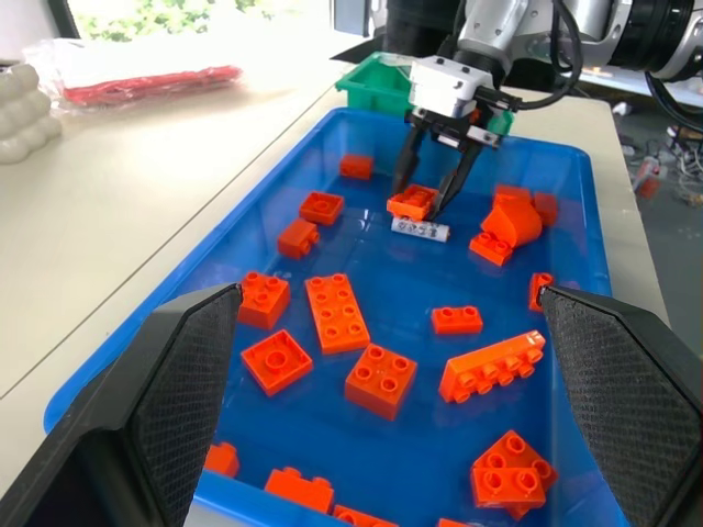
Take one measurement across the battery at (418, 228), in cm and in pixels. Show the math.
Physical span ≈ 4.4 cm
Opposite edges: (392, 222), (448, 235)
Span in the image = √((448 - 392)² + (235 - 222)²) = 57 px
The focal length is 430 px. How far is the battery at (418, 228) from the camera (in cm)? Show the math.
Depth = focal length × physical span / span in the image = 430 × 4.4 / 57 = 33.2 cm
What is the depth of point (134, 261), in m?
0.32
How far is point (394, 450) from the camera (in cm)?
21.5
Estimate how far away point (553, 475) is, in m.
0.20
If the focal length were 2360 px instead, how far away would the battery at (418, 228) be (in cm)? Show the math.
Depth = focal length × physical span / span in the image = 2360 × 4.4 / 57 = 182.2 cm
